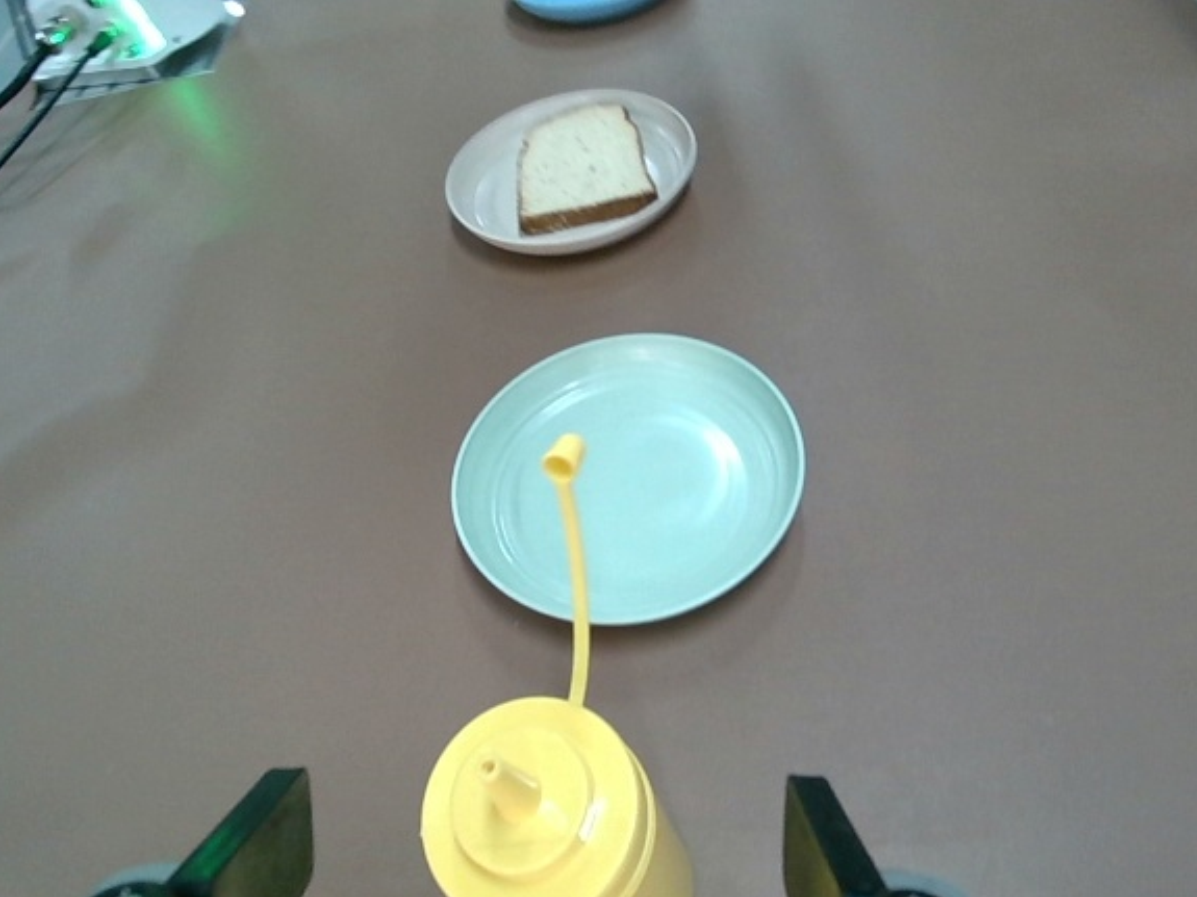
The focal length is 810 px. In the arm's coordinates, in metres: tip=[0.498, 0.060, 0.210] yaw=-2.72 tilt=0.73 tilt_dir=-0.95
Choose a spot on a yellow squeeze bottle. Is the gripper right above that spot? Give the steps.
Yellow squeeze bottle: at (554, 850)
Where the gripper would land: (603, 846)
Error right in the picture ≈ -0.011 m
Error up in the picture ≈ -0.002 m
Picture right, in the arm's axes = (cos(yaw), sin(yaw)) = (cos(-2.72), sin(-2.72)) = (-0.912, -0.409)
Picture up, in the arm's axes = (-sin(yaw), cos(yaw)) = (0.409, -0.912)
Move = error right × picture right + error up × picture up = -0.011 × (-0.912, -0.409) + (-0.002) × (0.409, -0.912) = (0.009, 0.006) m
Target = tip + move = (0.498, 0.060) + (0.009, 0.006) = (0.507, 0.066) m
Distance to move = √(0.009² + 0.006²) = 0.011 m
Lined up (within 0.02 m)? 0.011 < 0.02, so yes
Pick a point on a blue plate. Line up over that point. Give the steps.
Blue plate: at (690, 485)
Where the gripper would land: (603, 846)
Error right in the picture ≈ 0.023 m
Error up in the picture ≈ 0.223 m
Picture right, in the arm's axes = (cos(yaw), sin(yaw)) = (cos(-2.72), sin(-2.72)) = (-0.912, -0.409)
Picture up, in the arm's axes = (-sin(yaw), cos(yaw)) = (0.409, -0.912)
Move = error right × picture right + error up × picture up = 0.023 × (-0.912, -0.409) + 0.223 × (0.409, -0.912) = (0.070, -0.213) m
Target = tip + move = (0.498, 0.060) + (0.070, -0.213) = (0.568, -0.153) m
Distance to move = √(0.070² + (-0.213)²) = 0.224 m
Lined up to begin with (within 0.02 m)? 0.224 ≥ 0.02, so no
